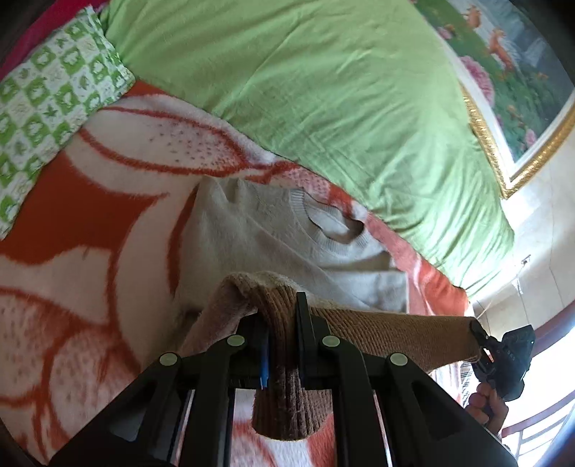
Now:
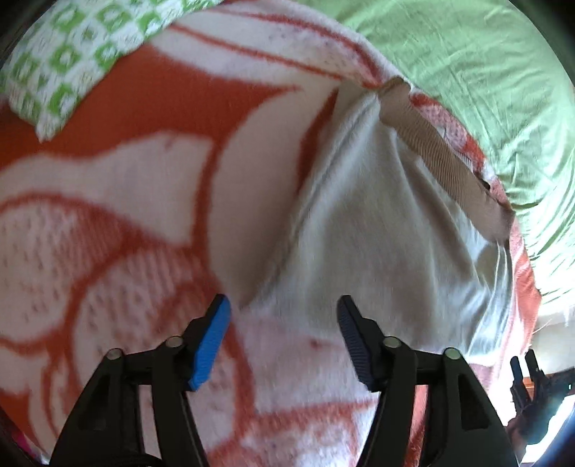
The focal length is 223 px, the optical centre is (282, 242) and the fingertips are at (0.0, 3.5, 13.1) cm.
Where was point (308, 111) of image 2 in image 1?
[174, 212]
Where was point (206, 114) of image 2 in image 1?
[104, 230]
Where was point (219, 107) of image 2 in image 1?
[112, 223]
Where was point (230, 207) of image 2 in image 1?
[128, 297]
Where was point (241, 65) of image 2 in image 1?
[126, 177]
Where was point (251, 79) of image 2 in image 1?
[132, 191]
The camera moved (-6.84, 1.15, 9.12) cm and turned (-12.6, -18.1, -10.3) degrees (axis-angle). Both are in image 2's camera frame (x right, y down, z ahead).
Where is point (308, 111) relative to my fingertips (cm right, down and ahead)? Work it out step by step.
In image 1: (174, 212)
Lens distortion: too large to triangulate
Depth by eye ≈ 19.3 cm
Right of the camera ≈ 2.5 cm
Down from the camera ≈ -13.0 cm
From the fingertips = (right, down, depth) − fingertips = (2.5, -13.0, 19.3) − (0.0, 3.5, 13.1) = (2.5, -16.5, 6.2) cm
Between the fingers? no
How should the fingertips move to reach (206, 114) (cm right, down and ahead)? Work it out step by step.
In image 1: (104, 230)
Lens distortion: too large to triangulate
Depth by eye ≈ 17.1 cm
Right of the camera ≈ -7.0 cm
Down from the camera ≈ -11.8 cm
From the fingertips = (right, down, depth) − fingertips = (-7.0, -11.8, 17.1) − (0.0, 3.5, 13.1) = (-7.0, -15.3, 4.0) cm
Between the fingers? no
